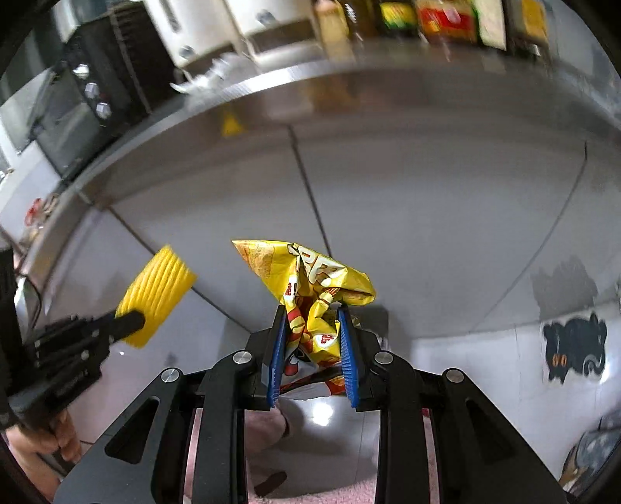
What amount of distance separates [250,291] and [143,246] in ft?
0.857

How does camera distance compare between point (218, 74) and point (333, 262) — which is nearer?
point (333, 262)

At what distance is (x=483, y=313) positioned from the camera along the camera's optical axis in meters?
0.493

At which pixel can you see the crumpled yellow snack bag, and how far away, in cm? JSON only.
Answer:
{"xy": [311, 279], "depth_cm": 10.8}

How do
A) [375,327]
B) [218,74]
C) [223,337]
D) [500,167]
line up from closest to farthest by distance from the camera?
1. [500,167]
2. [218,74]
3. [375,327]
4. [223,337]

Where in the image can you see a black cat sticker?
(575,344)

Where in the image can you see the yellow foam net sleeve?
[159, 290]

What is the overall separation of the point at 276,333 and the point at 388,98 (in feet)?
0.554

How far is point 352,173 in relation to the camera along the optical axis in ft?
0.768

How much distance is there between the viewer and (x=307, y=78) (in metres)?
0.136

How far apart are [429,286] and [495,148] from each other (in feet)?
0.940

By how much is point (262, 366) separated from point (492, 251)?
1.213 ft

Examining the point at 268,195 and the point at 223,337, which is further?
the point at 223,337

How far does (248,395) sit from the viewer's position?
63 mm

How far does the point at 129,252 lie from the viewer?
14.86 inches

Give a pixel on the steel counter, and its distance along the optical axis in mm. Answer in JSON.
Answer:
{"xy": [427, 77], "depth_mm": 119}

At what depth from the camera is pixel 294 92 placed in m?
0.147

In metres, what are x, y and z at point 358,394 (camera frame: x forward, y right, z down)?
(0.062, 0.015, 0.042)

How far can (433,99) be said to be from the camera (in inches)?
5.17

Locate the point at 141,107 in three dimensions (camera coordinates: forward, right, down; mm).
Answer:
(367, -392, -344)

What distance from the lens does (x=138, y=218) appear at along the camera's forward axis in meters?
0.340
